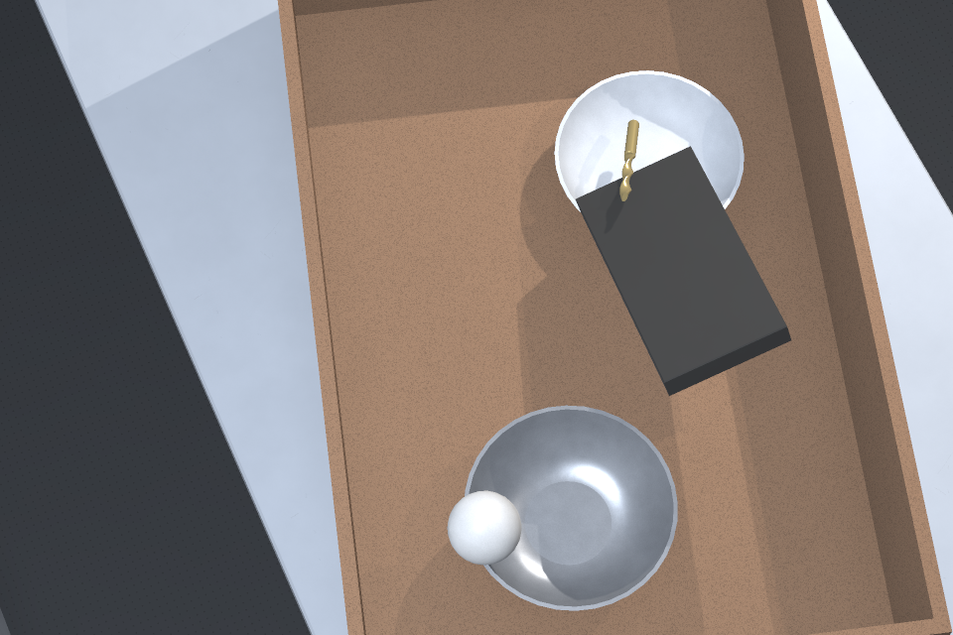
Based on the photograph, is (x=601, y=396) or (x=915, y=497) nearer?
(x=915, y=497)

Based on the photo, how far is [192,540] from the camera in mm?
2477

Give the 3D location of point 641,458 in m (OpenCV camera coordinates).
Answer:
(0.120, 0.103, 1.610)

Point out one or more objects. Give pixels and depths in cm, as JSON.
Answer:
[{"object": "box", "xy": [683, 272], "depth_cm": 160.7}]

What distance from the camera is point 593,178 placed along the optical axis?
1.723m

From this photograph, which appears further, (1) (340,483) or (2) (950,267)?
(2) (950,267)

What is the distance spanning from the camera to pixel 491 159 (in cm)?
173.4

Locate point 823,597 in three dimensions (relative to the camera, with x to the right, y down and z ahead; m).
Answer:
(0.252, 0.203, 1.605)

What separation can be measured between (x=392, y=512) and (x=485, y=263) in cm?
21.1

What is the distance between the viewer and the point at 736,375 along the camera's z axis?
1668mm

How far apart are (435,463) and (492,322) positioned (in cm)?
12.1

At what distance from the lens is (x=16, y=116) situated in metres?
2.673

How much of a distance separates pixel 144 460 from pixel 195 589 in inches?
6.44

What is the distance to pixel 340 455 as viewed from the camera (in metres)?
1.519

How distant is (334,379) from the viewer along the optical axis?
5.053 feet

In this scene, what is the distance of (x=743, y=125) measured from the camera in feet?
5.732

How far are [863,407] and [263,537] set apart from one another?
102.5 cm
